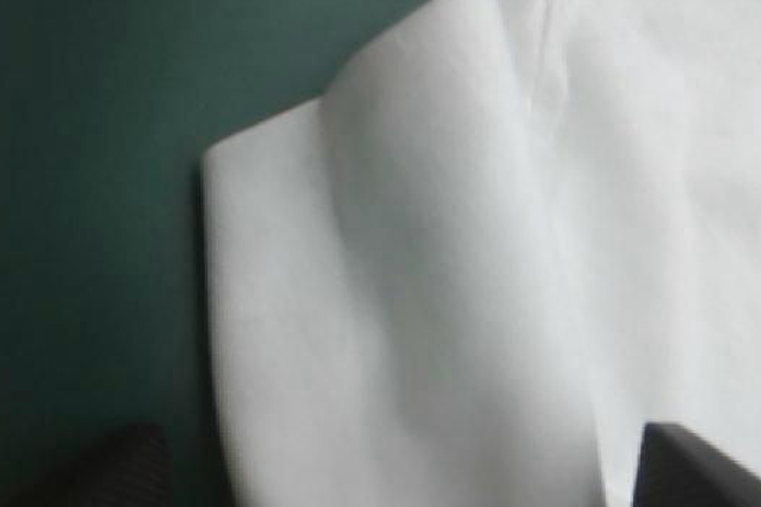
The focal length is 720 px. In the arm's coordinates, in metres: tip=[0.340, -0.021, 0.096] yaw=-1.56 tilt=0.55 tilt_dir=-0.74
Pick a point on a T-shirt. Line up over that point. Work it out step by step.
T-shirt: at (522, 337)
Spot straight below the gripper: (408, 473)
Error right in the image ≈ 0.016 m
Error up in the image ≈ 0.023 m
Image right, in the arm's axes = (cos(yaw), sin(yaw)) = (cos(-1.56), sin(-1.56)) = (0.011, -1.000)
Image up, in the arm's axes = (-sin(yaw), cos(yaw)) = (1.000, 0.011)
Move = error right × image right + error up × image up = 0.016 × (0.011, -1.000) + 0.023 × (1.000, 0.011) = (0.023, -0.016) m
Target = tip + move = (0.340, -0.021) + (0.023, -0.016) = (0.363, -0.037) m
Length of the move = √(0.023² + (-0.016)²) = 0.028 m
Lined up before moving (within 0.02 m)? 0.028 ≥ 0.02, so no
